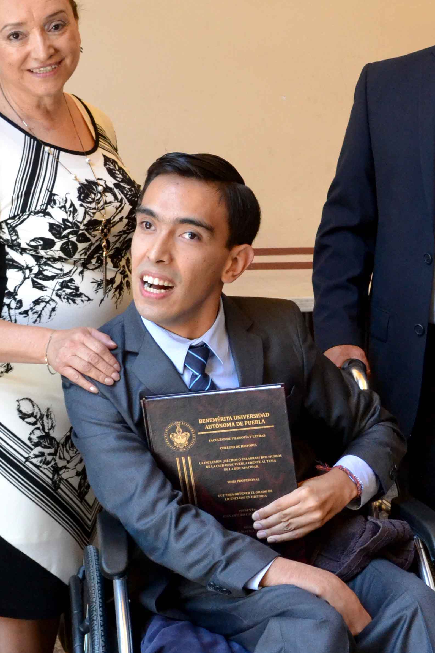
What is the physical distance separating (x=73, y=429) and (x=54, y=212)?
42 centimetres

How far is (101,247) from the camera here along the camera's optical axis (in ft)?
7.57

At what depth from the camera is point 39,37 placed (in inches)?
86.2

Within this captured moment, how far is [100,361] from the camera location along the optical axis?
2.04m

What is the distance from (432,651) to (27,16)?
1.35 meters

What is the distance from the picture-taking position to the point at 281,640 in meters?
1.79

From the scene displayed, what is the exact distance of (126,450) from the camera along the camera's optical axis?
2.00 m

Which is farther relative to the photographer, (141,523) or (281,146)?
(281,146)

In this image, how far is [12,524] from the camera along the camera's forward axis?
7.54 ft

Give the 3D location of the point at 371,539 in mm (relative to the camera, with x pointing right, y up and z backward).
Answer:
(278, -384, -2049)

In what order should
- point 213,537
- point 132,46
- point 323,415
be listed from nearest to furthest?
1. point 213,537
2. point 323,415
3. point 132,46

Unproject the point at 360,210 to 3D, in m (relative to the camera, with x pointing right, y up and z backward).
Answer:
(0.32, 0.26, -2.59)

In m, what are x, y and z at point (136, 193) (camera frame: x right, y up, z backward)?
(-0.16, 0.27, -2.37)

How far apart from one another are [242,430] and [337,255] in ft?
2.40

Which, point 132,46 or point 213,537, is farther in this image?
point 132,46

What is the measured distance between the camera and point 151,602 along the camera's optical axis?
6.66 feet

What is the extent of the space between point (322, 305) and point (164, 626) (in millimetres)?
930

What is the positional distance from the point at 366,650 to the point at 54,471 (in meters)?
0.77

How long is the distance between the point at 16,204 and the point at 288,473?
2.36 ft

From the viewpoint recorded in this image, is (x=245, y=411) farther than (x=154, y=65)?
No

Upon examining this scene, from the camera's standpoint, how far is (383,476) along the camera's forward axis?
7.13 ft

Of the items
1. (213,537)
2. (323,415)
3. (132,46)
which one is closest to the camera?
(213,537)

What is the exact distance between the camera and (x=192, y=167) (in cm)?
207
